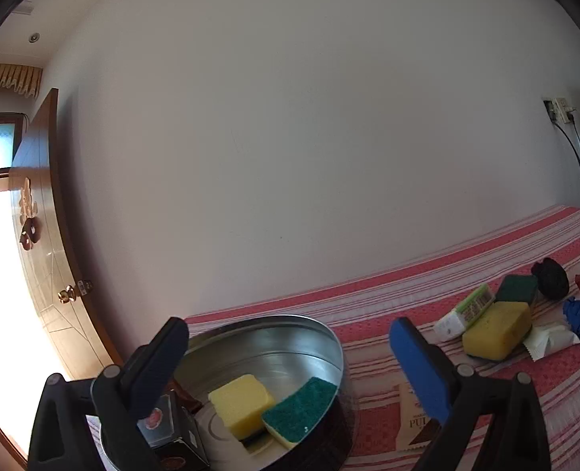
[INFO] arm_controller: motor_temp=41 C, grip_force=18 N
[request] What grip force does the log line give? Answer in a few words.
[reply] 18 N
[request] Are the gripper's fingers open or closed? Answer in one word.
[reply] Open
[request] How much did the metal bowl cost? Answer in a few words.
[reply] Can't tell from the photo.
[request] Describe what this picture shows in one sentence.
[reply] A two-fingered gripper is over a table with a striped red and white cloth, which holds a metal bowl with sponges in it and several small objects to the right.
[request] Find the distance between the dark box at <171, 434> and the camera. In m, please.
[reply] 0.131 m
